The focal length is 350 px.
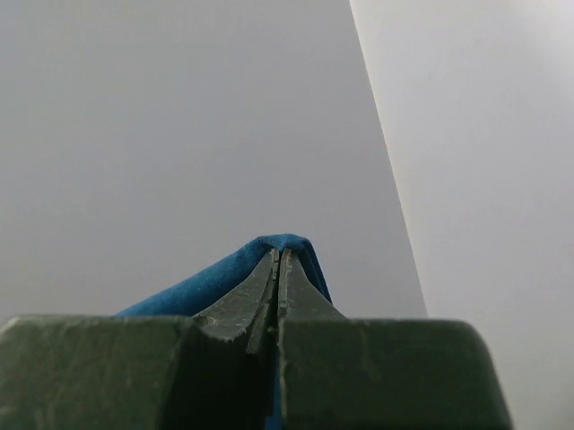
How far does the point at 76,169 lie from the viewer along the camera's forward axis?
636 mm

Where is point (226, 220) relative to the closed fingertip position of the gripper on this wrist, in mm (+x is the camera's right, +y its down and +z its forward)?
(-131, -3, 565)

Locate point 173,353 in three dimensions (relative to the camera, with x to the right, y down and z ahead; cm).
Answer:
(-1.1, 1.3, 3.2)

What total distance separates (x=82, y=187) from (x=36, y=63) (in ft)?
0.703

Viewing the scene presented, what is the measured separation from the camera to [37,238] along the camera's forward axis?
67.1 cm

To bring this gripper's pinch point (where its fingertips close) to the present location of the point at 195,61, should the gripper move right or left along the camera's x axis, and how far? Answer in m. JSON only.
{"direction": "left", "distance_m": 0.162}

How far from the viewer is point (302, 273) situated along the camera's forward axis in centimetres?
11.3

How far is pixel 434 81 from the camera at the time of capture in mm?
506

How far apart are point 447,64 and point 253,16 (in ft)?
1.072

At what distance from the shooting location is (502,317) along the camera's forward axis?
517 mm

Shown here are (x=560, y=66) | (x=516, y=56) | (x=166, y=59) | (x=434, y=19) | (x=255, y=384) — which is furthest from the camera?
(x=166, y=59)

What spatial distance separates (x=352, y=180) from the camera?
724mm

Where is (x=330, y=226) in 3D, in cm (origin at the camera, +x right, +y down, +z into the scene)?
(7.8, 2.8, 75.2)

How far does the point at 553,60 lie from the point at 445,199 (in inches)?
11.20

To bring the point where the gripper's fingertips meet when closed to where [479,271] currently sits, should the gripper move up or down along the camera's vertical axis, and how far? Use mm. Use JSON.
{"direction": "down", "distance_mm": 74}

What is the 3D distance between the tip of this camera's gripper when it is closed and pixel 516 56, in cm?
35.9

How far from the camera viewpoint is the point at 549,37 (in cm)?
31.8

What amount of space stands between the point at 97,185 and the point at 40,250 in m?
0.180

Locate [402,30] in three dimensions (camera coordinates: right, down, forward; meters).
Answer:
(0.168, -0.282, 0.540)

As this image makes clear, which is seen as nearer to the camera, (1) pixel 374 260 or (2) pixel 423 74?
(2) pixel 423 74

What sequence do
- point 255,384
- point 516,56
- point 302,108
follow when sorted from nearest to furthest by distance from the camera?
point 255,384 → point 516,56 → point 302,108

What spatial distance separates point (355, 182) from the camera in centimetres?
72.7

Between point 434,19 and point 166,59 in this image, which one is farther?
point 166,59

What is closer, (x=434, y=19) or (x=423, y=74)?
(x=434, y=19)

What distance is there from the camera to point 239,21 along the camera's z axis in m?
0.587

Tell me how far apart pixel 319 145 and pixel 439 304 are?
44.0cm

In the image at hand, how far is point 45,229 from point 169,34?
43.3 centimetres
